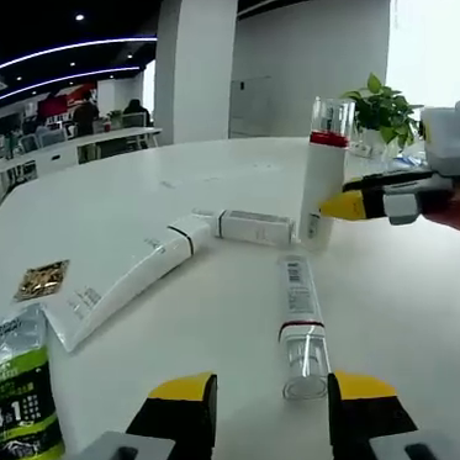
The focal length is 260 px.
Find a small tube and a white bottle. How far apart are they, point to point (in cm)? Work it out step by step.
Small tube: at (301, 332), depth ≈ 15.1 cm
White bottle: at (332, 119), depth ≈ 21.4 cm
Difference across the image ≈ 17.8 cm
Depth difference = 21.4 - 15.1 = 6.3 cm
Total distance = sqrt(difference across the image^2 + depth difference^2) = sqrt(17.8^2 + 6.3^2) = 18.9 cm
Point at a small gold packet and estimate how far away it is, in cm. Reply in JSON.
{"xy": [47, 276], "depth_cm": 20.6}
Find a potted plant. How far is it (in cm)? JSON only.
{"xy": [384, 112], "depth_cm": 86.7}
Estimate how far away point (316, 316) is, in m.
0.162
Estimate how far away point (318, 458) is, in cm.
10.4
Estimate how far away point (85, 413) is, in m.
0.106
